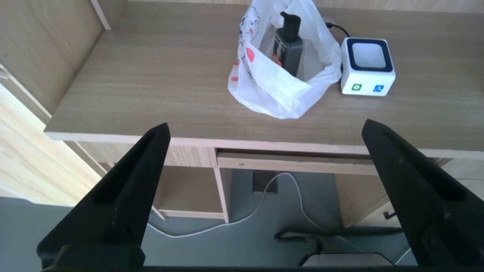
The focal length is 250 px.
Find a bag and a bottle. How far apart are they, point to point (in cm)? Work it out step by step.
Bag: pixel (280, 95), depth ≈ 43.6 cm
Bottle: pixel (288, 42), depth ≈ 46.8 cm
Difference in the image plane ≈ 10.8 cm
Depth difference = 46.8 - 43.6 = 3.2 cm
Total distance = √(difference in the image plane² + depth difference²) = √(10.8² + 3.2²) = 11.3 cm
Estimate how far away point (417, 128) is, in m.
0.483
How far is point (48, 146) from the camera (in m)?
0.601
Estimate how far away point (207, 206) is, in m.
1.000
